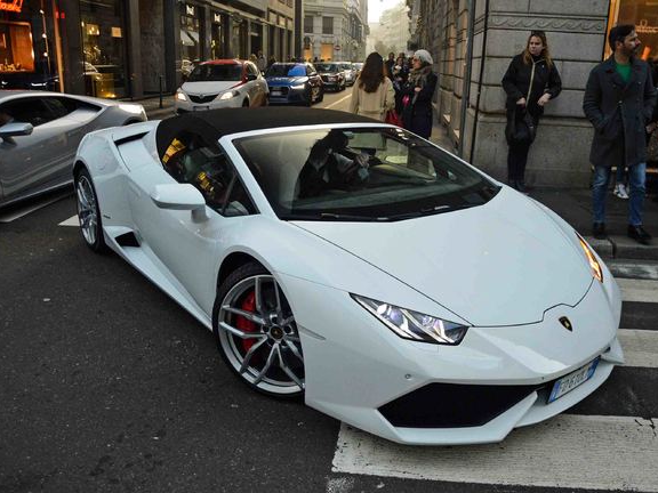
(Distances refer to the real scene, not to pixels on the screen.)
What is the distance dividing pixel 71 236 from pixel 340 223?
12.6 feet

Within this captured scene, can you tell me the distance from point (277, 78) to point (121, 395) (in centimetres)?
2096

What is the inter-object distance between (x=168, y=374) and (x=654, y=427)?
8.04 feet

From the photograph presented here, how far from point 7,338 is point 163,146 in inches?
63.1

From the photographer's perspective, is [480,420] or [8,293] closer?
[480,420]

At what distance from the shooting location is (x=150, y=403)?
315 centimetres

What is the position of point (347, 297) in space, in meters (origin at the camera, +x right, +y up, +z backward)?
(0.08, -0.21, -2.65)

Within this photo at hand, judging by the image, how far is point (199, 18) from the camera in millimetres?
31149

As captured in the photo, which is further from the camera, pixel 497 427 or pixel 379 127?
pixel 379 127

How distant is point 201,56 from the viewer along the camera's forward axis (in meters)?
31.6

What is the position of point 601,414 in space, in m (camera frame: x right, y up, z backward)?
(1.33, -0.82, -3.09)

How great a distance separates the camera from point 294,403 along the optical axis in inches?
121

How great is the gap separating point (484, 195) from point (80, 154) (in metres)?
3.62

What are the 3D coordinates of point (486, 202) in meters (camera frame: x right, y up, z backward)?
(0.91, 0.25, -3.68)

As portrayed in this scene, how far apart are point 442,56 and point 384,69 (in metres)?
13.7

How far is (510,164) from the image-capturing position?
8.02m

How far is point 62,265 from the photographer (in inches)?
206

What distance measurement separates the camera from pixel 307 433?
2908mm

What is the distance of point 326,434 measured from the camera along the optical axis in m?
2.90

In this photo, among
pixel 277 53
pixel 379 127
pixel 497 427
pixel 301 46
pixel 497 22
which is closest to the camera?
pixel 497 427

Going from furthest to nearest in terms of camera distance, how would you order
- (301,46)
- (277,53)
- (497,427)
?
(301,46)
(277,53)
(497,427)

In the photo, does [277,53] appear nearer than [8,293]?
No

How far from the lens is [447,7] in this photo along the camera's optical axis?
19.1 meters
